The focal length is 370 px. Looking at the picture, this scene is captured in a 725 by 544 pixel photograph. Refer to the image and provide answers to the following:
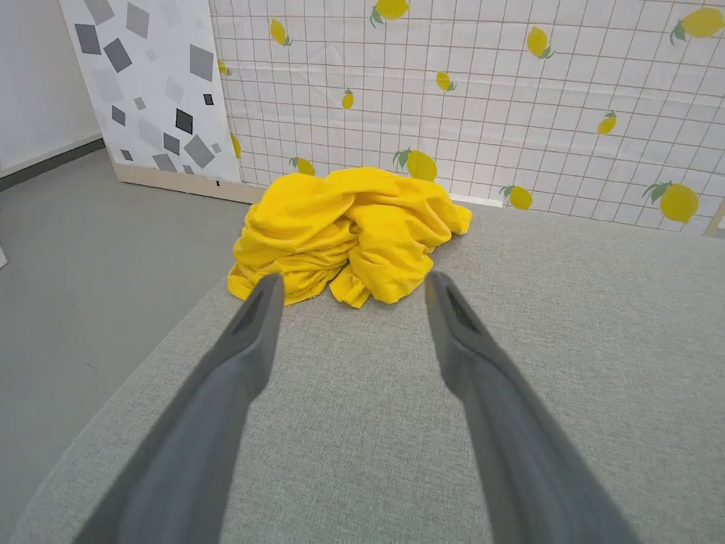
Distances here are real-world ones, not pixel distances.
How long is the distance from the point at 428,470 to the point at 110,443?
8.18 inches

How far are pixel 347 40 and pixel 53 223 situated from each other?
110.6 cm

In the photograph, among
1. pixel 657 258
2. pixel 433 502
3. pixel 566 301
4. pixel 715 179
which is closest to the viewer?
pixel 433 502

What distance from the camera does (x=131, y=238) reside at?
107.1 cm

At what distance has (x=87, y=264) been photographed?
968mm

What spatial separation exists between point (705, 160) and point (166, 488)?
3.606 feet

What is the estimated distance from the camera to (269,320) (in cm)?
9.2

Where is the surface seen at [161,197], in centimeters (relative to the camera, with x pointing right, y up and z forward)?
(-72.3, 27.0, 127.5)

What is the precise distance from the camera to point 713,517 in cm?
19.2

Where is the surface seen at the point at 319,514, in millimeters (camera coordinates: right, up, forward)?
(-23, -130, 198)

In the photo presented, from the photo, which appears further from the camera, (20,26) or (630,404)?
(20,26)

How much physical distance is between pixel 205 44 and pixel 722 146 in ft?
4.03

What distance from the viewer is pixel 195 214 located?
1.18m

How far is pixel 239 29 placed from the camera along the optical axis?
0.89 meters

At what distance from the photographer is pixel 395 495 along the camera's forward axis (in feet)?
0.67

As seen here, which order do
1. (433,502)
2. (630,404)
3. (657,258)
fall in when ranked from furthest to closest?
1. (657,258)
2. (630,404)
3. (433,502)

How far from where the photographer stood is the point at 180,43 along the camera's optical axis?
940 millimetres

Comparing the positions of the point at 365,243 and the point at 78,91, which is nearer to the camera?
the point at 365,243

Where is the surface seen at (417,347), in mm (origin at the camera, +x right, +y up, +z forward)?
(40, -55, 278)

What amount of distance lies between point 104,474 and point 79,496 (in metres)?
0.02

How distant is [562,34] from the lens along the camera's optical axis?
0.73m

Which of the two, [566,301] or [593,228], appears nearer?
[566,301]

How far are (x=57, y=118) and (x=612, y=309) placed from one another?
1.96m
